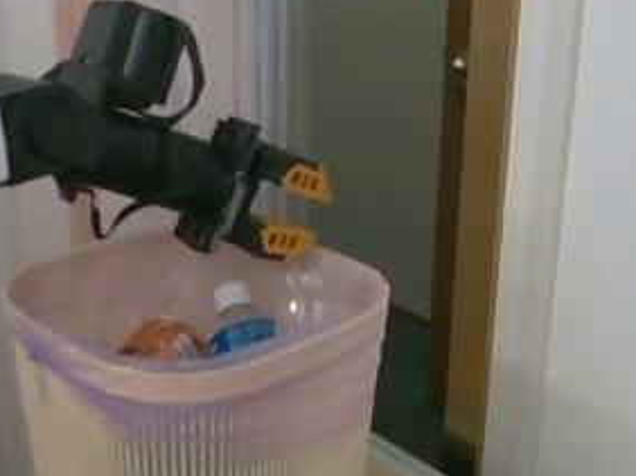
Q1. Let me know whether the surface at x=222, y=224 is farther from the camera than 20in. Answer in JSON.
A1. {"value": true}

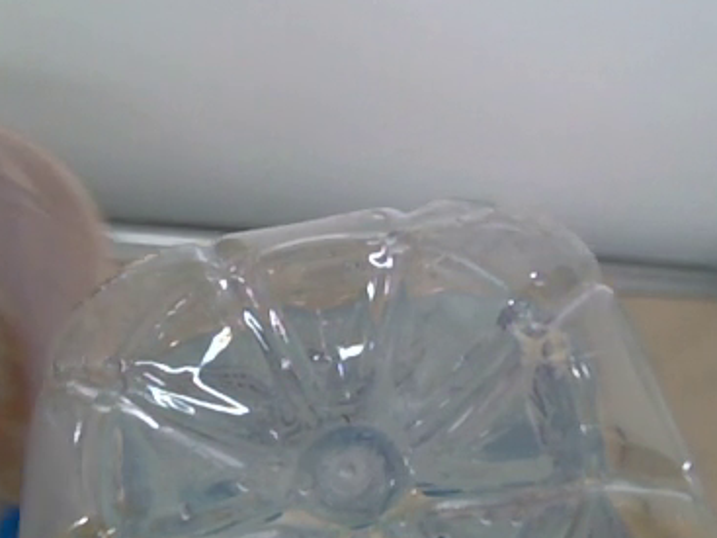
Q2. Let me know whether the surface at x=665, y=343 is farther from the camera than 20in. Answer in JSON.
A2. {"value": true}

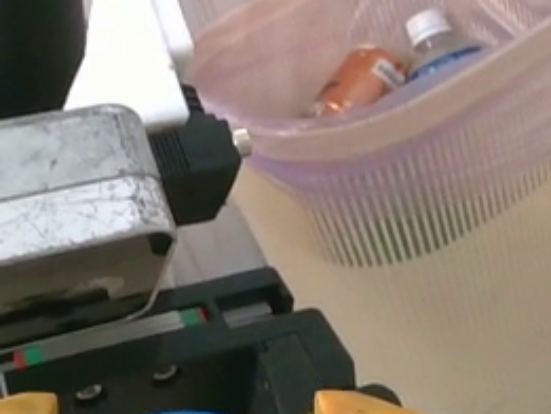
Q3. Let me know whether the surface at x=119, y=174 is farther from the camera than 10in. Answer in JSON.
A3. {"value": false}

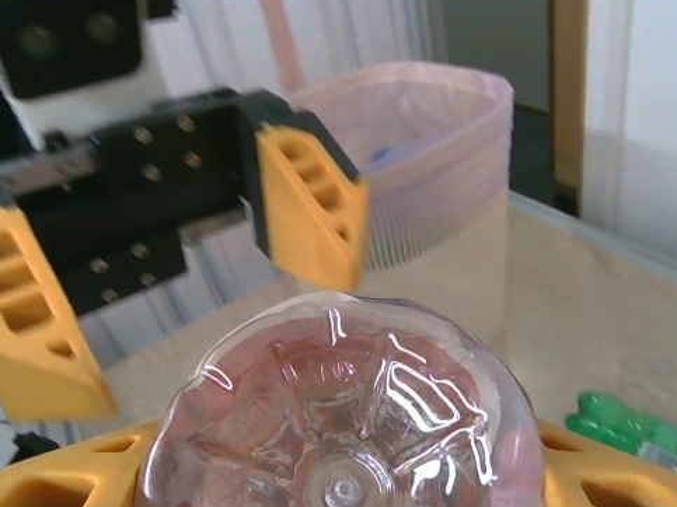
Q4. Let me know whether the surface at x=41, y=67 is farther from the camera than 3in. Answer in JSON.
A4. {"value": true}

